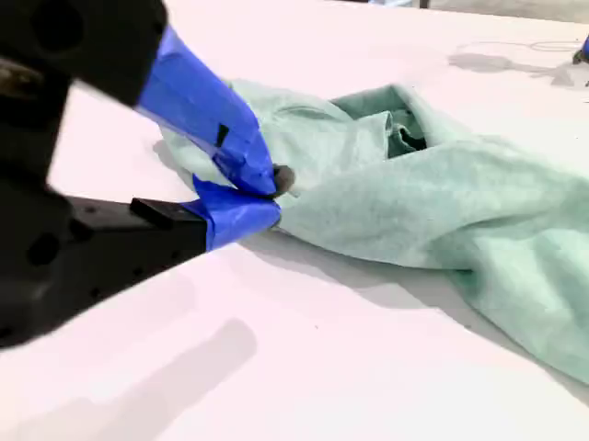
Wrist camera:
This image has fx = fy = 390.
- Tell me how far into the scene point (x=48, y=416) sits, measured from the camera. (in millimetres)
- 117 mm
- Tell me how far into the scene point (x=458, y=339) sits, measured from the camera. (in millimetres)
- 132 mm
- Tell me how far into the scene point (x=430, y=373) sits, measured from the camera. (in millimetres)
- 123 mm
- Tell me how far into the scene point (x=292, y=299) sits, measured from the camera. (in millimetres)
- 149 mm
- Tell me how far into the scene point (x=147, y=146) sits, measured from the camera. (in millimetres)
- 265 mm
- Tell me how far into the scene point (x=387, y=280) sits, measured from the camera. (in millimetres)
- 154 mm
